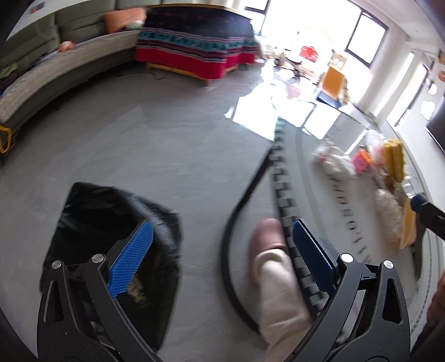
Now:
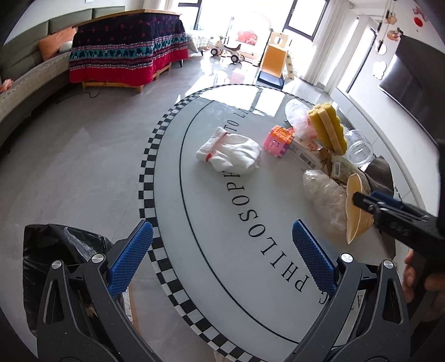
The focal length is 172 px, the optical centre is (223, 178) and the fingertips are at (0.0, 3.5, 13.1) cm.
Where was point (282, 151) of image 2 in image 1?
[364, 170]
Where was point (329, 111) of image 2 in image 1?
[399, 146]
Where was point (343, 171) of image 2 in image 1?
[400, 195]
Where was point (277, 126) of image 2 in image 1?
[362, 150]
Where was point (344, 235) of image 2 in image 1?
[397, 242]
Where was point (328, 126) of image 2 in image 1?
[396, 158]
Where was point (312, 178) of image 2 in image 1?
[384, 195]
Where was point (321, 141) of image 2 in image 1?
[388, 169]
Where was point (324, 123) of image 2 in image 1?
[394, 155]
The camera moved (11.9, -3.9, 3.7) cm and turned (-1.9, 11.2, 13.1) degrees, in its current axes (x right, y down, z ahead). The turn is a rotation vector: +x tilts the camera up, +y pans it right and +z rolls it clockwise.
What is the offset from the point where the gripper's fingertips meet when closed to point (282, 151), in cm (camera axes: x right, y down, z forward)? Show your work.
Same point in image 1: (364, 170)
Lens distortion: too large to triangulate
Depth: about 28.0 cm
Right of the camera: about 10.1 cm
Down from the camera: about -4.6 cm
Offset = (right, down, depth) - fingertips = (10.1, -4.6, 28.0) - (0.0, 3.5, 13.1) = (10.1, -8.1, 14.9) cm
Between the fingers? no
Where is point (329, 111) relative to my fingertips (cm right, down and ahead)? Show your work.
Same point in image 1: (399, 146)
Lens distortion: too large to triangulate
Depth: about 23.5 cm
Right of the camera: about 18.0 cm
Down from the camera: about -11.4 cm
Offset = (right, down, depth) - fingertips = (18.0, -11.4, 23.5) - (0.0, 3.5, 13.1) = (18.0, -14.9, 10.4) cm
Between the fingers? no
